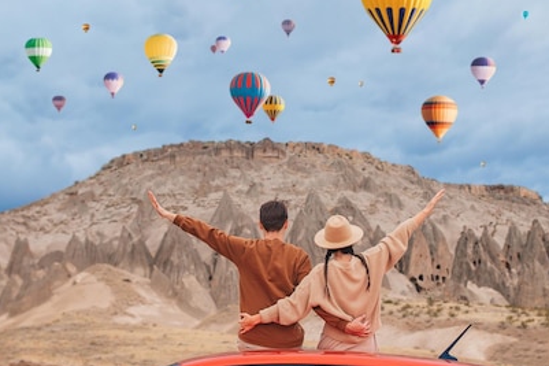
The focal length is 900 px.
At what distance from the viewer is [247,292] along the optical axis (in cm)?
784

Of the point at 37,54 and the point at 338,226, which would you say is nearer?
the point at 338,226

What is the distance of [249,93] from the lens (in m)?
55.9

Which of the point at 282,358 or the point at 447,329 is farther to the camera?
the point at 447,329

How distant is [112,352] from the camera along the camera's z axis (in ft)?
118

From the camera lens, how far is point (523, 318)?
4302 cm

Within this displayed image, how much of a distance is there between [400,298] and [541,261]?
2466 cm

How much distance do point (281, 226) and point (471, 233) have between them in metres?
73.3

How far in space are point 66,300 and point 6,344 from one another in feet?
89.3

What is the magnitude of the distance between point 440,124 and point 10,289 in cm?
4294

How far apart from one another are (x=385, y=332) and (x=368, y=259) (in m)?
39.3

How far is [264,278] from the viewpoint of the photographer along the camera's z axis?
7676 mm

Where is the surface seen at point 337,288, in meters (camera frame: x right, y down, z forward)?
(0.51, 0.85, 7.26)

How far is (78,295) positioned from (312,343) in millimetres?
26143

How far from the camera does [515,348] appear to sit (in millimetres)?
38056

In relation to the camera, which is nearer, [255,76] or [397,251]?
[397,251]

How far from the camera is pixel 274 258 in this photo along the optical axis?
303 inches

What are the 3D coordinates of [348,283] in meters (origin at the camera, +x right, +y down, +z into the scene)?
(0.60, 0.81, 7.28)

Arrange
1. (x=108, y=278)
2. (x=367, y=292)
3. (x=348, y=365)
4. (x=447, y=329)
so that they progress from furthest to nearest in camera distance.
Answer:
(x=108, y=278) → (x=447, y=329) → (x=367, y=292) → (x=348, y=365)

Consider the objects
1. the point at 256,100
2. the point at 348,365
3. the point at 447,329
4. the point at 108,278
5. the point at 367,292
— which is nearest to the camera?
the point at 348,365

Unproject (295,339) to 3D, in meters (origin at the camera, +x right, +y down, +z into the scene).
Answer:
(0.17, 1.31, 7.58)

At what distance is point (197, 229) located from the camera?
26.2 feet

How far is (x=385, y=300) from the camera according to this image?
53.9 m
